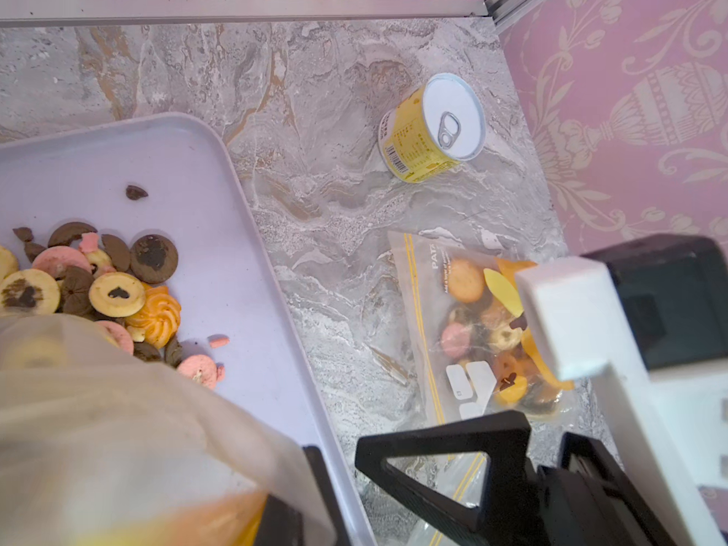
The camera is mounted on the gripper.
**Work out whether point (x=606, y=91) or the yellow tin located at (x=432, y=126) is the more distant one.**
Point (x=606, y=91)

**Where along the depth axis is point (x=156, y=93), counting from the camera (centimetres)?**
Around 24.5 centimetres

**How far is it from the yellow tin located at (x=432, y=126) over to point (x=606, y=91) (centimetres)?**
Around 32.2 centimetres

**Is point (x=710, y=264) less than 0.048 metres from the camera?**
No

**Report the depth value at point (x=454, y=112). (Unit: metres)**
Around 0.337 metres

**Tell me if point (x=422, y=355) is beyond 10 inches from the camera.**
Yes

